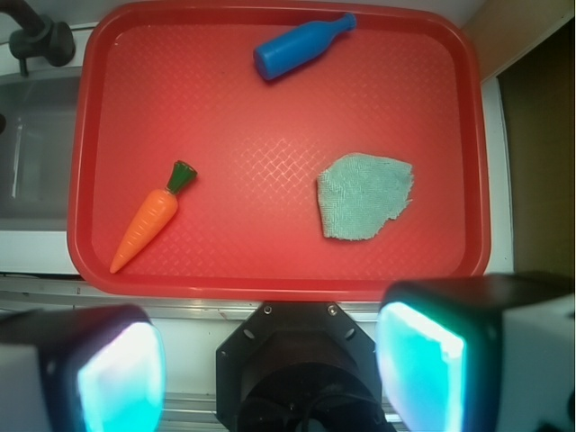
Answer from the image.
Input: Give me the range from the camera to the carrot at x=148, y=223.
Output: 11.2 in
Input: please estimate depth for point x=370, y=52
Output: 12.5 in
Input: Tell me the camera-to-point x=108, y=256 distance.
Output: 11.7 in
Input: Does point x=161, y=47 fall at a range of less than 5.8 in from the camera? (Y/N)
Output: N
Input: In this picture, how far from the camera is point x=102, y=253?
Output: 11.7 in
